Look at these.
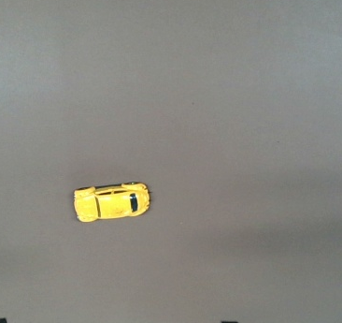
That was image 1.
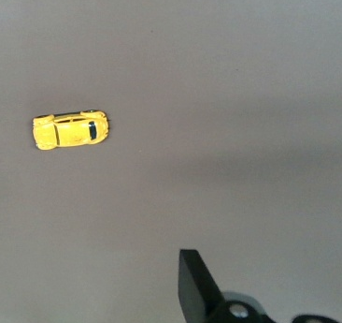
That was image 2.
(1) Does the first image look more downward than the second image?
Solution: No
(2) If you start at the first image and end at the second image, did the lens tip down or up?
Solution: Down
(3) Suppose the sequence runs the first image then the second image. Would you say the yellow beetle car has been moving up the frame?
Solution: Yes
